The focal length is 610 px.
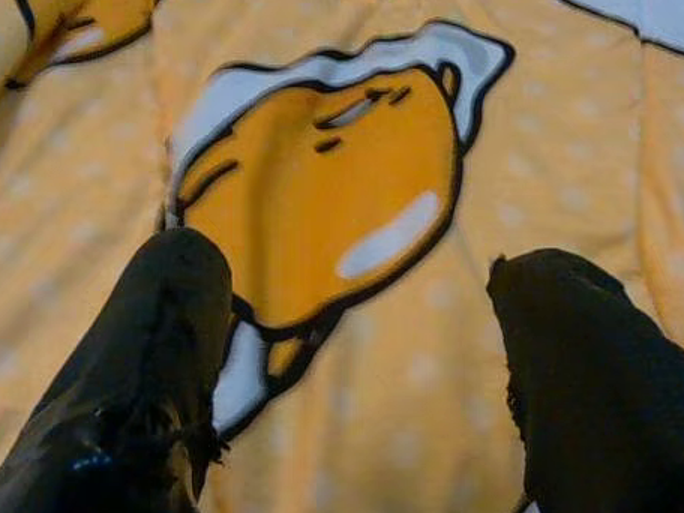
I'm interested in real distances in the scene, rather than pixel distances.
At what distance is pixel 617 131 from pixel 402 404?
16.1cm

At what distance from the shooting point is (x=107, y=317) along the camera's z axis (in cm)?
7.5

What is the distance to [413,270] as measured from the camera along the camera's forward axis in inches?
9.26

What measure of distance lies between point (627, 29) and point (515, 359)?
0.290m

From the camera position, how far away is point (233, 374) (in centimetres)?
21.7

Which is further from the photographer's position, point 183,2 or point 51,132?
point 183,2

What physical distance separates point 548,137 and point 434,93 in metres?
0.057

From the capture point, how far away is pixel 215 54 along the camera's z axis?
31.7 cm

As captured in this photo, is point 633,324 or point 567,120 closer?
point 633,324

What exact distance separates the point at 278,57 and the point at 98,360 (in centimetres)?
27.1

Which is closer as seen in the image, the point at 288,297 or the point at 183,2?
the point at 288,297

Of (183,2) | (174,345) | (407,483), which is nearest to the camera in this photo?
(174,345)

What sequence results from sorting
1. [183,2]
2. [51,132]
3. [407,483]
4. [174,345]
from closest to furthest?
[174,345]
[407,483]
[51,132]
[183,2]

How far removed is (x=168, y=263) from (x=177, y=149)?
187 millimetres

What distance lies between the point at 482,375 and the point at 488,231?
58 mm

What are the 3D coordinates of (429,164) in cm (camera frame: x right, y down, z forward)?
(3.8, -4.0, 26.3)

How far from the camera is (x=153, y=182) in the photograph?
0.262 meters

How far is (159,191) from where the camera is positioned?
258 millimetres

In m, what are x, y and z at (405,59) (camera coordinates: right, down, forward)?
(0.033, -0.102, 0.309)

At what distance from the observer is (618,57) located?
1.009 feet

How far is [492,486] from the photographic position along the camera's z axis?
0.225 meters

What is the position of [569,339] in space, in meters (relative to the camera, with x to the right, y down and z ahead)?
(0.030, 0.011, 0.081)

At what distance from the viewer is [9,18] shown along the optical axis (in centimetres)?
28.4
